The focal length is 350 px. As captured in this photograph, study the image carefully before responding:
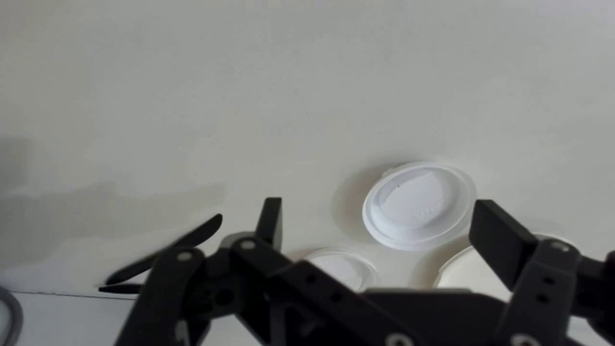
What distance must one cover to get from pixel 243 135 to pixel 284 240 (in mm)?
115

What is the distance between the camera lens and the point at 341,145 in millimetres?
274

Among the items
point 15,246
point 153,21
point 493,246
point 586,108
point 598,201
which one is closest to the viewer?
point 493,246

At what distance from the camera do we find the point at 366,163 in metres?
0.28

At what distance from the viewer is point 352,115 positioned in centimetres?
25.9

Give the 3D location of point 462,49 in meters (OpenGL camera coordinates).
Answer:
(0.100, 0.082, -0.231)

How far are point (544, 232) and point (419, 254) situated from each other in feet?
0.37

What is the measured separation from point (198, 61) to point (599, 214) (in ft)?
1.16

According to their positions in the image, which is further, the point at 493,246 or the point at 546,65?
the point at 546,65

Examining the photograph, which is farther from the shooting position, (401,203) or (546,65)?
(401,203)

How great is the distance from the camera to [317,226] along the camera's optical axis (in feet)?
1.06

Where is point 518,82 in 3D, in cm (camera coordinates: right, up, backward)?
(14.4, 6.4, -24.3)

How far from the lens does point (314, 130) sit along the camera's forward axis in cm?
26.7

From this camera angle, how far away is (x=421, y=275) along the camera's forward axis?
0.36 metres

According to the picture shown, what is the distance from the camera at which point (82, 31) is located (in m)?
0.23

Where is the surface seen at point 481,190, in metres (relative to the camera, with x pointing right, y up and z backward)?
(0.144, -0.013, -0.296)

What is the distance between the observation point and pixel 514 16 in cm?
21.9

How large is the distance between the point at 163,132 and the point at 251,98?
0.248 feet

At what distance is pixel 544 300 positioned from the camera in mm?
84

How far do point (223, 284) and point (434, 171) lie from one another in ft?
0.72

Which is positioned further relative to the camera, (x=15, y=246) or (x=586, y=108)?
(x=15, y=246)

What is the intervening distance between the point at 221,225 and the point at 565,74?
291mm

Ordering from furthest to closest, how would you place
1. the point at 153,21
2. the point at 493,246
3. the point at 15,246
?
the point at 15,246 > the point at 153,21 > the point at 493,246
